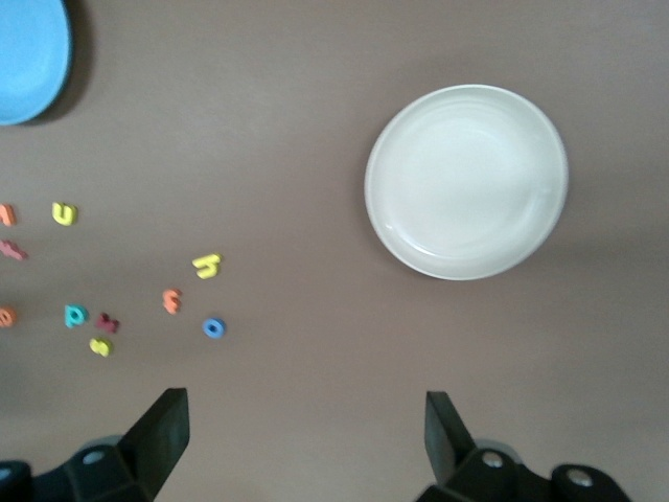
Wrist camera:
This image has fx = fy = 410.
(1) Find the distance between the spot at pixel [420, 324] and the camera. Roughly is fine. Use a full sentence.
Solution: Looking through the camera, the spot at pixel [420, 324] is about 0.48 metres away.
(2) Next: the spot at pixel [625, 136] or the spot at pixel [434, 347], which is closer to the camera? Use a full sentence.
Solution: Out of the spot at pixel [625, 136] and the spot at pixel [434, 347], closest to the camera is the spot at pixel [625, 136].
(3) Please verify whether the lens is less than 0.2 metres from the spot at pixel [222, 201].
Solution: No.
